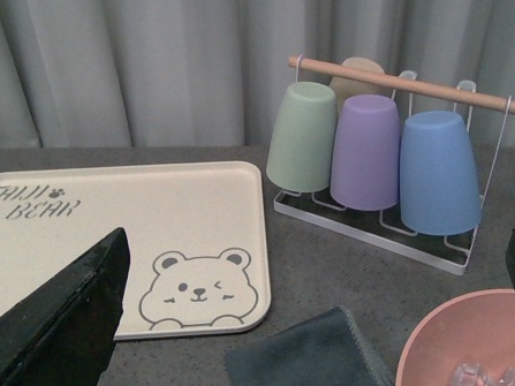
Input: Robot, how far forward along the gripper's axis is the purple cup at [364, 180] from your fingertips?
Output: That'd be 11.8 inches.
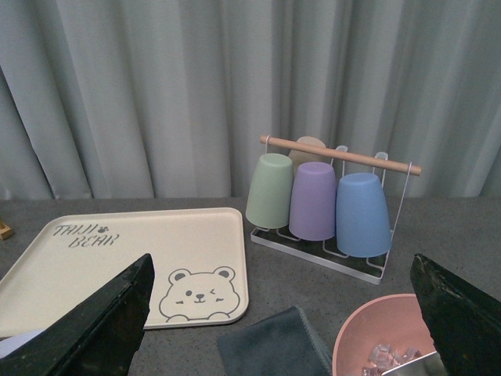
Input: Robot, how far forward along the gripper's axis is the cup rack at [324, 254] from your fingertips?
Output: That'd be 12.5 inches.
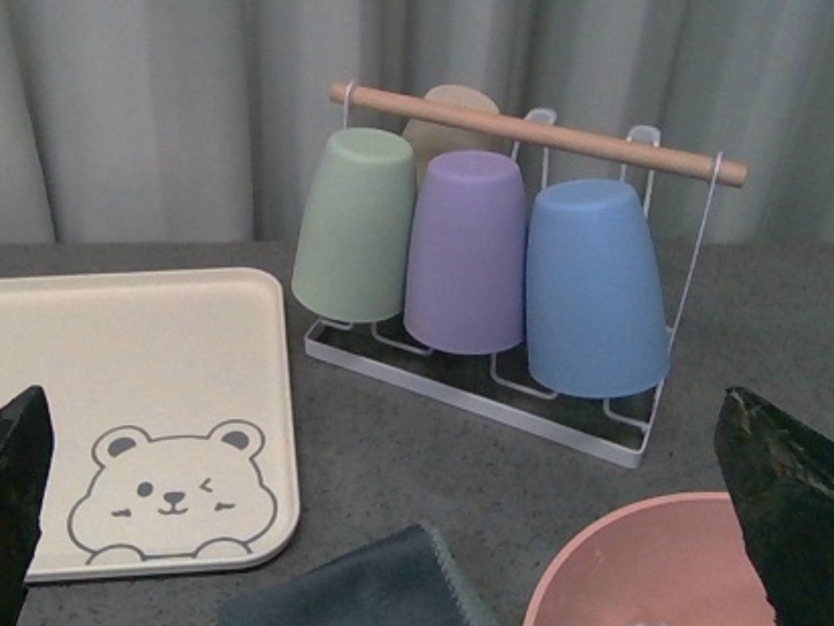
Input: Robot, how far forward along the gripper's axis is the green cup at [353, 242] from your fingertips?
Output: That'd be 13.3 inches.
